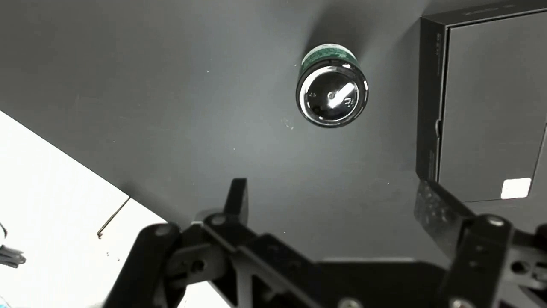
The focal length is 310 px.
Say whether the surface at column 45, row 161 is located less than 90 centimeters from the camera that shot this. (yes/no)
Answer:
yes
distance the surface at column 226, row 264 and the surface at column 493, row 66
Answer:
30.6 centimeters
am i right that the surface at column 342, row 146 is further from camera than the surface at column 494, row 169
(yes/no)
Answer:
yes
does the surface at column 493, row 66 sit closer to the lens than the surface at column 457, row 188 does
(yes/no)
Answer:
yes
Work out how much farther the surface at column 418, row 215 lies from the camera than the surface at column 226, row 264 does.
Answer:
4.8 centimeters
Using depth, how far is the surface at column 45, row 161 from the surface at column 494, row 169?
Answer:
62.6 centimeters
